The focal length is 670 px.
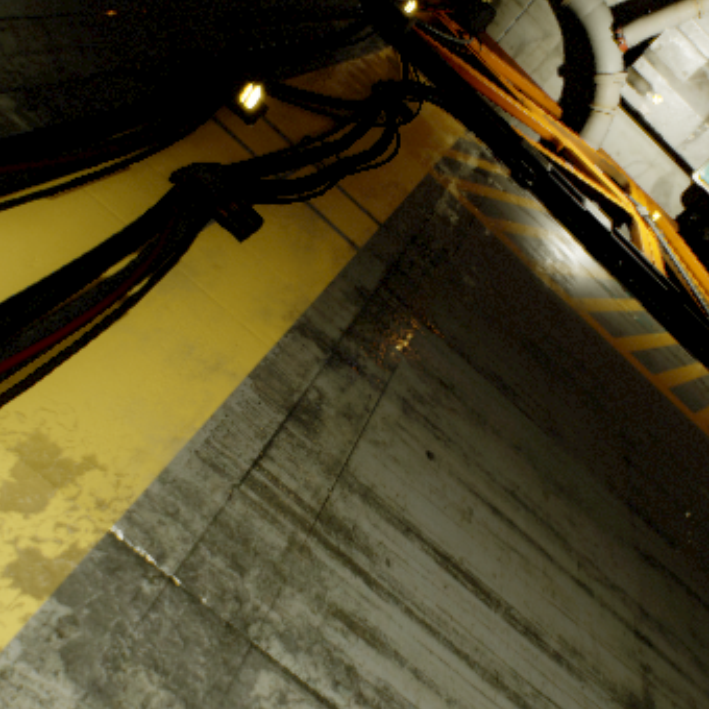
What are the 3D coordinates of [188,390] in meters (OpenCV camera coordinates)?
(-0.53, 0.12, 2.22)

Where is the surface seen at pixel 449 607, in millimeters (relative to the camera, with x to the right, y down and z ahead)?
(338, 882, 2326)

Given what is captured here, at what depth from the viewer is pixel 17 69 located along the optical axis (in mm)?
2676

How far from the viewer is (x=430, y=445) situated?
2.85m

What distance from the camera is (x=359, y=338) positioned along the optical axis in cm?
302

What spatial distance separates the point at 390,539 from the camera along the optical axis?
7.74 feet

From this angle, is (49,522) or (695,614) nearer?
(49,522)

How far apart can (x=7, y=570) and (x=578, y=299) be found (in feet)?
15.6

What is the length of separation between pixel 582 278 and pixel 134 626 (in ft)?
16.7

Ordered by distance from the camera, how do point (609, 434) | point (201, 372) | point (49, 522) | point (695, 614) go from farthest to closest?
point (609, 434) > point (695, 614) > point (201, 372) > point (49, 522)

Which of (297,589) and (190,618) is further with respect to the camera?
(297,589)

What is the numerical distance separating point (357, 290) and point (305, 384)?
83 centimetres

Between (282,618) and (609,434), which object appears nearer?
(282,618)

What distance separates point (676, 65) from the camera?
1068 centimetres

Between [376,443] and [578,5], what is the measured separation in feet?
34.2

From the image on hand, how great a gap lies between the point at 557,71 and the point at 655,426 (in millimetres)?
8950

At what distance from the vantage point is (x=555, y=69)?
11.6m

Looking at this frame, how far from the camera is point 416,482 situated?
2.64 metres

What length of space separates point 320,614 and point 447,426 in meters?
1.24

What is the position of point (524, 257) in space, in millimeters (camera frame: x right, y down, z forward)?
(1357, -768, 5182)

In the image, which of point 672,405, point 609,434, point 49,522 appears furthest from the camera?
point 672,405

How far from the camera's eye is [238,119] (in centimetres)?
361

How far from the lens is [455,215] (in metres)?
4.79
